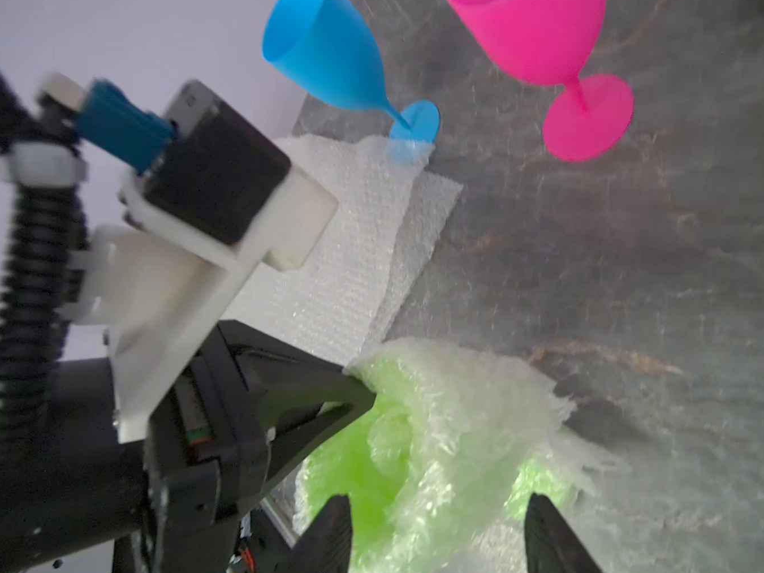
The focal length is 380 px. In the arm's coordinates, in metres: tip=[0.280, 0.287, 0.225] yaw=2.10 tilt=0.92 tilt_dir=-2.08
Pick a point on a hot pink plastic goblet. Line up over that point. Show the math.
Hot pink plastic goblet: at (535, 17)
Where the gripper would land: (604, 463)
Offset right in the picture ≈ 0.018 m, ignoring height (the point only appears left of the landing spot because of the viewpoint)
Offset up in the picture ≈ 0.214 m
Picture right, in the arm's axes = (cos(yaw), sin(yaw)) = (cos(2.10), sin(2.10)) = (-0.505, 0.863)
Picture up, in the arm's axes = (-sin(yaw), cos(yaw)) = (-0.863, -0.505)
Move = offset right × picture right + offset up × picture up = 0.018 × (-0.505, 0.863) + 0.214 × (-0.863, -0.505) = (-0.194, -0.093) m
New position = tip + move = (0.280, 0.287) + (-0.194, -0.093) = (0.086, 0.194) m
Distance to move = √((-0.194)² + (-0.093)²) = 0.215 m
Lined up before moving (within 0.02 m)? 0.215 ≥ 0.02, so no
